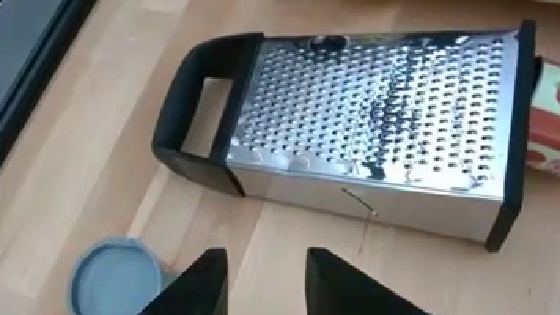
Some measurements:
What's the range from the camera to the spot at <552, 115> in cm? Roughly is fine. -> 31
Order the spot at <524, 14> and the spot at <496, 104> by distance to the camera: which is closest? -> spot at <496, 104>
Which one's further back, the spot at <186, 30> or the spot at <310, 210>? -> spot at <186, 30>
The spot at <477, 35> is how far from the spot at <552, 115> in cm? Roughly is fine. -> 7
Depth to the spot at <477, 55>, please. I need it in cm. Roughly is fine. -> 32
